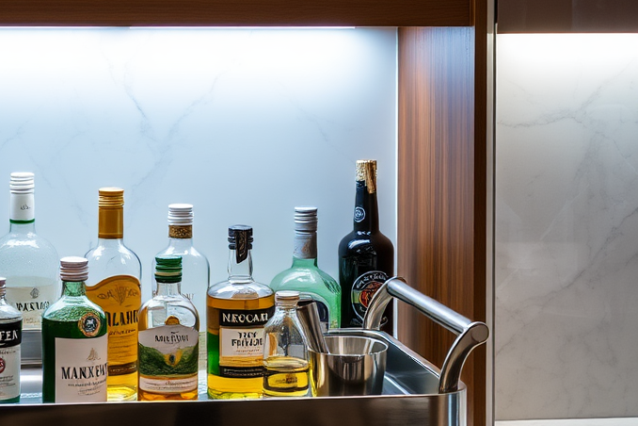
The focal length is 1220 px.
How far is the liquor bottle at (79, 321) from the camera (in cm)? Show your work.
Edges: (75, 257), (74, 403)
Physical size ~ 18.8 cm
Size in pixels = sqrt((75 - 74)**2 + (403 - 257)**2) = 146 px
Depth = focal length * physical size / size in pixels = 1220 * 18.8 / 146 = 157.1 cm
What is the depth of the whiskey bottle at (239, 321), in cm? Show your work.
Edges: (239, 224), (239, 397)
Physical size ~ 24.0 cm
Size in pixels = 397 - 224 = 173 px
Depth = focal length * physical size / size in pixels = 1220 * 24.0 / 173 = 169.2 cm
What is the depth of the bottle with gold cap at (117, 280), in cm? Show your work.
Edges: (113, 188), (113, 399)
Physical size ~ 29.9 cm
Size in pixels = 399 - 188 = 211 px
Depth = focal length * physical size / size in pixels = 1220 * 29.9 / 211 = 172.9 cm
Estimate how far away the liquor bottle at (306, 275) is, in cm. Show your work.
Edges: (294, 208), (329, 328)
Physical size ~ 20.3 cm
Size in pixels = sqrt((329 - 294)**2 + (328 - 208)**2) = 125 px
Depth = focal length * physical size / size in pixels = 1220 * 20.3 / 125 = 198.1 cm
